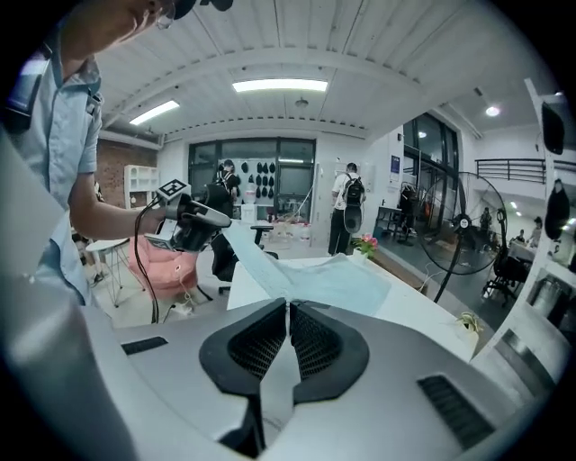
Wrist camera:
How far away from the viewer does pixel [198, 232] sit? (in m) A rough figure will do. 0.28
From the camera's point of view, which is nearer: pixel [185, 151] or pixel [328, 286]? pixel [328, 286]
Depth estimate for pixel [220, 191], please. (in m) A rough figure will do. 1.06
